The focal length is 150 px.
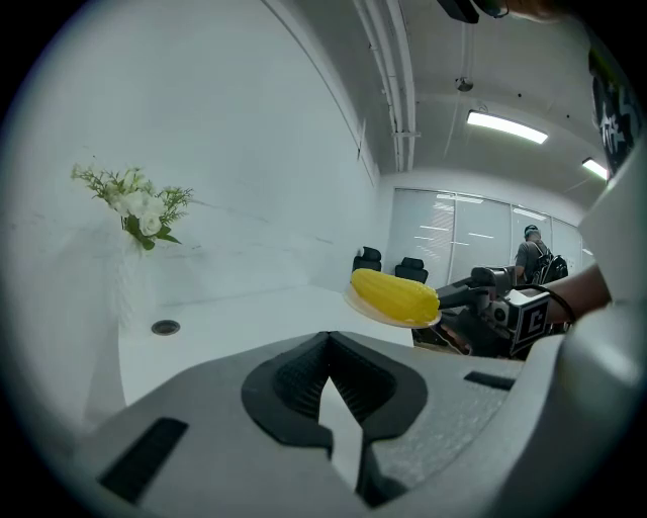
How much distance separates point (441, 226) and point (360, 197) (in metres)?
1.699

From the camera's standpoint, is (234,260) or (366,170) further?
(366,170)

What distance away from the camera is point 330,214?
1.137 metres

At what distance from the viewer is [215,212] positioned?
0.434 m

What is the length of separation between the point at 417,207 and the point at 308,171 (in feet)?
8.023

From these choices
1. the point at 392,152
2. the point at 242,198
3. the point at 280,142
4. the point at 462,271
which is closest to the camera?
the point at 242,198

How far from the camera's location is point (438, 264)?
7.487 feet

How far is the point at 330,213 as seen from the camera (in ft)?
3.724

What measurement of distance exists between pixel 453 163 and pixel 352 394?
3.690 metres

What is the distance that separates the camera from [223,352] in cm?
25.6

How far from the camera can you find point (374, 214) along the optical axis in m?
2.563

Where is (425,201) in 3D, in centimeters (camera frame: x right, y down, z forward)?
(180.6, -104.2, 240.6)

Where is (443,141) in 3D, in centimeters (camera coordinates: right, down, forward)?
(234.1, -235.3, 213.9)

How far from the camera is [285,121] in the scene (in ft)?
1.915

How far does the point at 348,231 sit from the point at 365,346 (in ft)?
4.941

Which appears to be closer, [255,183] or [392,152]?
[255,183]

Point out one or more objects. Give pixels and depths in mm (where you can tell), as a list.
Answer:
- corn [394, 295]: 181 mm
- round grommet [165, 328]

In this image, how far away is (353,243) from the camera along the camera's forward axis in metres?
1.725
